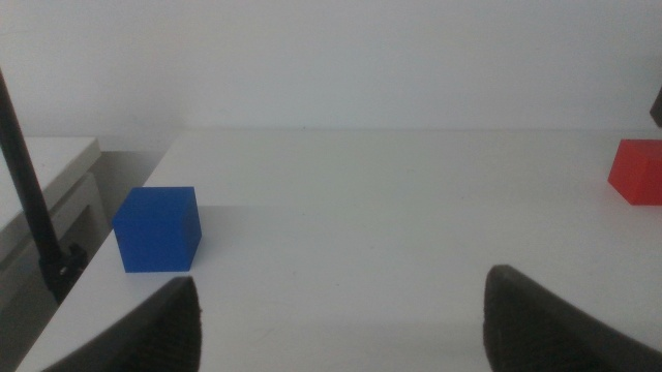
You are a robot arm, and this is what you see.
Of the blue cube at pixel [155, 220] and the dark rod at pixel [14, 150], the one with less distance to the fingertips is the blue cube.
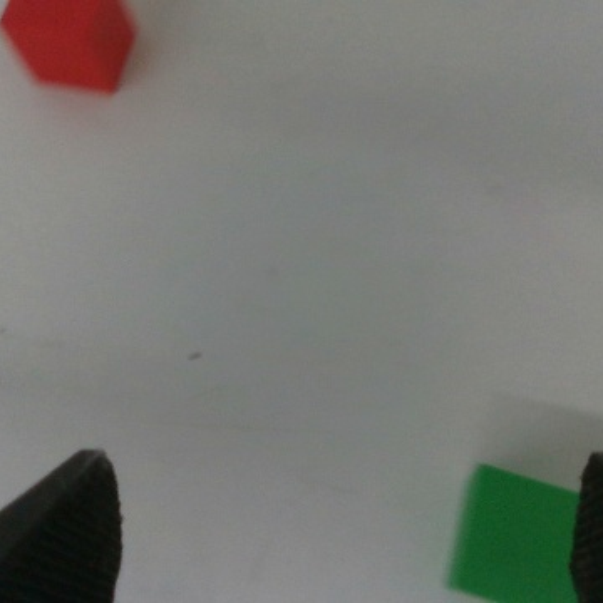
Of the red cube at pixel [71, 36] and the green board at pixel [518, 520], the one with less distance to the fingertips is the green board.
